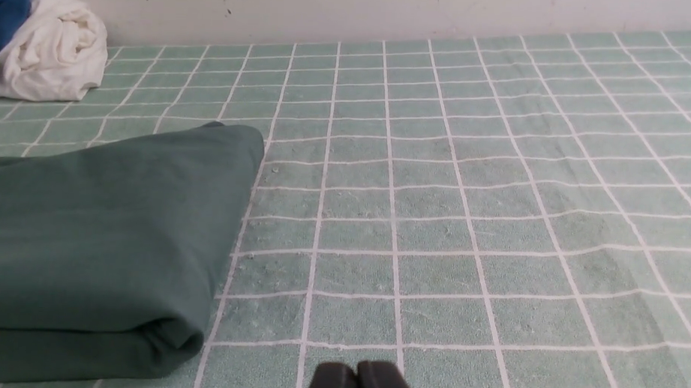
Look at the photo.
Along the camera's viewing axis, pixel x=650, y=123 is 57 centimeters out.
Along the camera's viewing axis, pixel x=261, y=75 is 70 centimeters out.
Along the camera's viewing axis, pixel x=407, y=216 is 46 centimeters out.
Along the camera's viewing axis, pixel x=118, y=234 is 35 centimeters out.
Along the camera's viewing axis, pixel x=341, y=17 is 77 centimeters out.
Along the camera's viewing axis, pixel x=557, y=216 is 45 centimeters out.
